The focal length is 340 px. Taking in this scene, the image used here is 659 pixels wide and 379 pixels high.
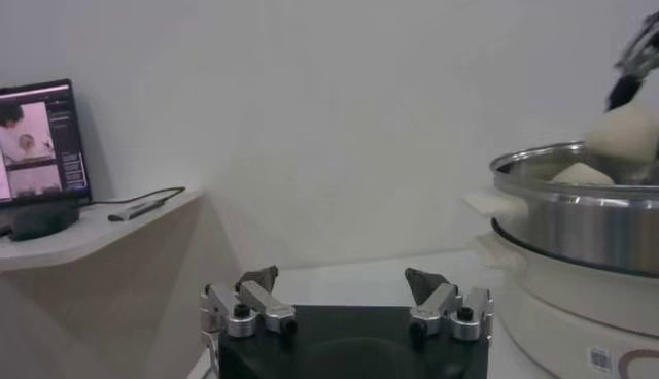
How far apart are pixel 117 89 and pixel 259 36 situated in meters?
0.320

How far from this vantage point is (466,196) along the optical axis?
1.336ft

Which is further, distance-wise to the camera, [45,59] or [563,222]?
[45,59]

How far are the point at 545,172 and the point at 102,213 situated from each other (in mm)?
704

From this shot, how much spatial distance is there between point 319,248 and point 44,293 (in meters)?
0.690

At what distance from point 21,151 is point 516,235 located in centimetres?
92.2

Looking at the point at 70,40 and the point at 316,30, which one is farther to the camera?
the point at 70,40

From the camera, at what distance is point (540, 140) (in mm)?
637

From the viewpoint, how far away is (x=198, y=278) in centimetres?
77.0

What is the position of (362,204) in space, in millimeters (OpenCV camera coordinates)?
(65, 28, 695)

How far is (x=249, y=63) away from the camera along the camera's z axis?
659mm

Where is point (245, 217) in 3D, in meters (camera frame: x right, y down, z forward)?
(-0.183, 0.058, 0.726)

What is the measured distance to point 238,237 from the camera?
737 millimetres

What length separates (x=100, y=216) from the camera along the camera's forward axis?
0.562 m

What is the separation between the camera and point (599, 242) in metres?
0.289

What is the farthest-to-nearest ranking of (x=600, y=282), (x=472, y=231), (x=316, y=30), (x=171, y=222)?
(x=171, y=222) > (x=472, y=231) > (x=316, y=30) > (x=600, y=282)

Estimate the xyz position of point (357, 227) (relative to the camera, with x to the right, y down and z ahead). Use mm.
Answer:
(55, 75, 706)

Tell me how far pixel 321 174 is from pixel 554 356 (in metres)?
0.471

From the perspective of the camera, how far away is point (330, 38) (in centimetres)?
63.7

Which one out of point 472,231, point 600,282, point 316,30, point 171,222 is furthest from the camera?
point 171,222

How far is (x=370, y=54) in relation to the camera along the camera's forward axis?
636 millimetres

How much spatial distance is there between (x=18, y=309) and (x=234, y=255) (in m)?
0.589

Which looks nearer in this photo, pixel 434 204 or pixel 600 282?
pixel 600 282
